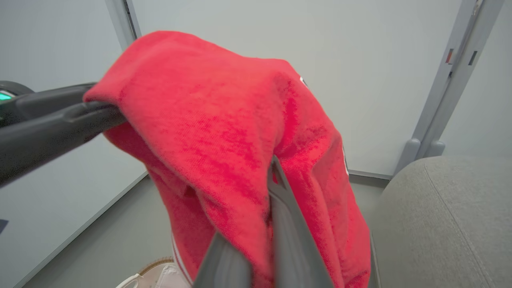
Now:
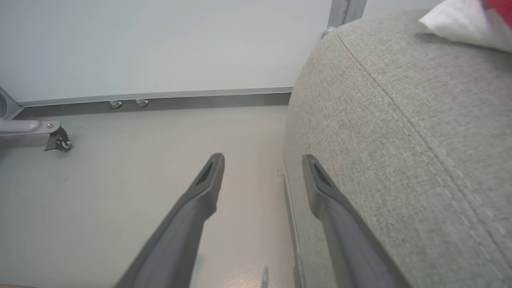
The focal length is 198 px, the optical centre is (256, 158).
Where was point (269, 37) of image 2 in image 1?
[365, 138]
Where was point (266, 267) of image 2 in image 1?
out of view
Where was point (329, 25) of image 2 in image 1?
[415, 136]
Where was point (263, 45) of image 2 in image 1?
[359, 143]
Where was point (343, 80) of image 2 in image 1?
[427, 199]
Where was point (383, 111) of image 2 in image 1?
[448, 223]
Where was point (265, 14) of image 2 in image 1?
[365, 125]
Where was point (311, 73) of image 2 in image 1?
[405, 185]
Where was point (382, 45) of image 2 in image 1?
[451, 186]
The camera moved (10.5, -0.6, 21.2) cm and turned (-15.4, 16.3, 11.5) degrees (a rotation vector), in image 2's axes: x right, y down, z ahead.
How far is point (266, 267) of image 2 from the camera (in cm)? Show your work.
Match in image 1: out of view, so can't triangulate
Depth ≈ 36.6 cm
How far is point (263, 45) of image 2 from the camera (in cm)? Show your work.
Match in image 1: (359, 143)
Lens distortion: small
Without the rotation = (359, 143) rotated by (15.4, -16.3, -11.5) degrees = (290, 77)
Parallax in y = 77 − 45 = 32 px
Pixels from centre = 77 − 158 = -81 px
Depth = (focal length × move down − pixels from centre × move ahead) / parallax = (198 × (-0.6) − (-81) × 21.2) / 32 = (-118.8 − (-1717.2)) / 32 = 1598.4 / 32 = 50.0 cm
